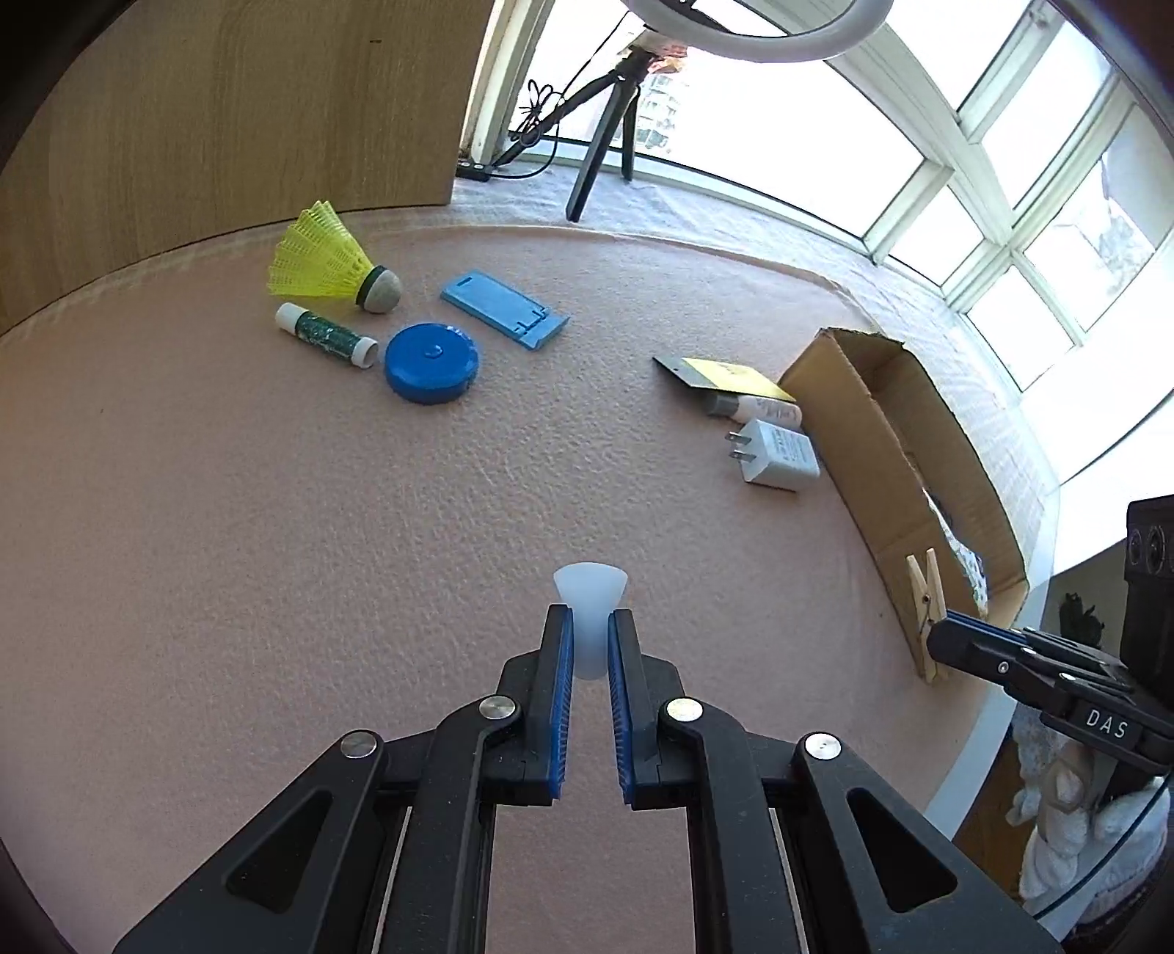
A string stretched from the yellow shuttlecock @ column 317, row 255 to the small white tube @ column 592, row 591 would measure 22.8 cm.
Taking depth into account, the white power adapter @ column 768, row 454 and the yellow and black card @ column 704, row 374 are 7.1 cm apart.
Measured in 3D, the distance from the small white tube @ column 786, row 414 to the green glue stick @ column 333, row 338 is 27.9 cm.
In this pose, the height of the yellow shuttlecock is 5.2 cm.
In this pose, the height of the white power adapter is 2.4 cm.
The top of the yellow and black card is 1.8 cm above the work surface.
